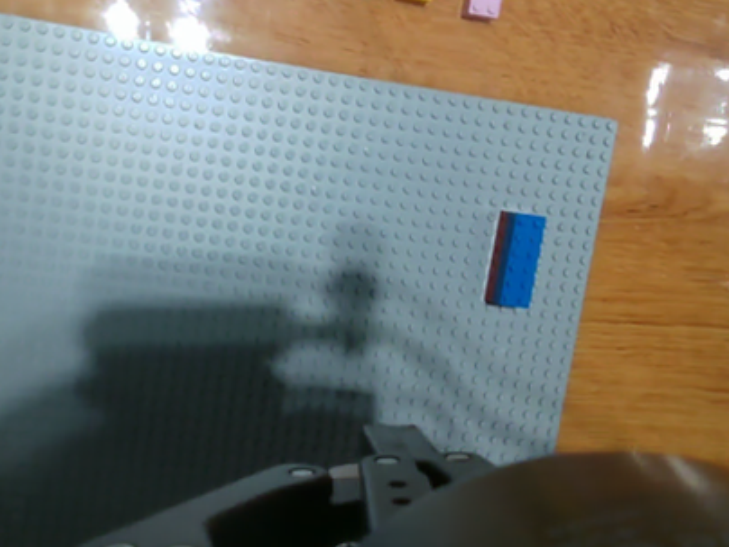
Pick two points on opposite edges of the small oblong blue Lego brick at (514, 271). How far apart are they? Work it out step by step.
Physical span ≈ 4.6 cm
Edges: (510, 305), (523, 216)
Span in the image = √((523 - 510)² + (305 - 216)²) = 90 px
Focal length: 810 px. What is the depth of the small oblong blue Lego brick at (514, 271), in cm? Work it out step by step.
Distance from the camera = focal length × physical span / span in the image = 810 × 4.6 / 90 = 41.4 cm
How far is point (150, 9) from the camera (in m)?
0.40
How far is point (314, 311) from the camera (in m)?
0.42
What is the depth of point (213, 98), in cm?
40.6
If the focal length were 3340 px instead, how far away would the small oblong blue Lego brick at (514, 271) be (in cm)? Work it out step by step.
Distance from the camera = focal length × physical span / span in the image = 3340 × 4.6 / 90 = 170.7 cm
